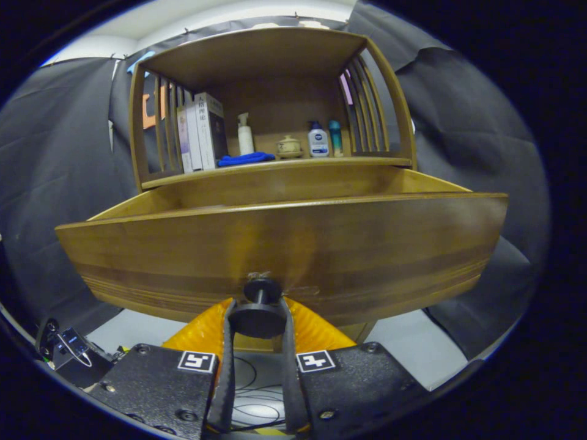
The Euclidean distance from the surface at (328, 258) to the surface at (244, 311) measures 6.8 cm.
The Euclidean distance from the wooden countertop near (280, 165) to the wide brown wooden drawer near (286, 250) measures 21.7 cm.
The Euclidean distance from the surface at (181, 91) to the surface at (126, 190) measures 84.5 cm.
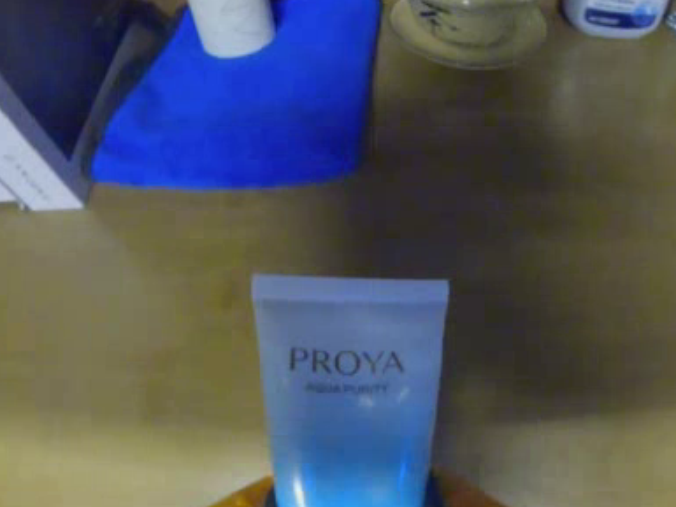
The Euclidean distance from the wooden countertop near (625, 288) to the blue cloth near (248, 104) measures 20.0 cm.
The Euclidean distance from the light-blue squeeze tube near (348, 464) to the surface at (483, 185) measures 17.5 cm.
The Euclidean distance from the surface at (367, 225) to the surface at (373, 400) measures 14.3 cm.
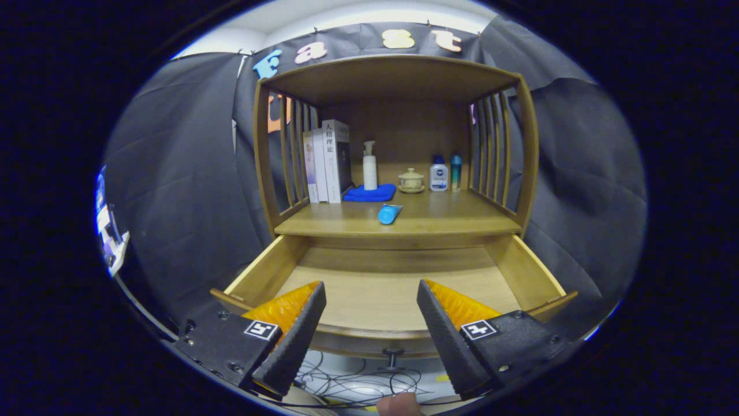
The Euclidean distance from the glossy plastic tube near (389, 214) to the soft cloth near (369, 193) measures 19.2 cm.
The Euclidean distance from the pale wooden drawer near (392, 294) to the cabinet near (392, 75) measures 54.2 cm.
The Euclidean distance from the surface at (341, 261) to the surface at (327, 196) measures 21.9 cm.
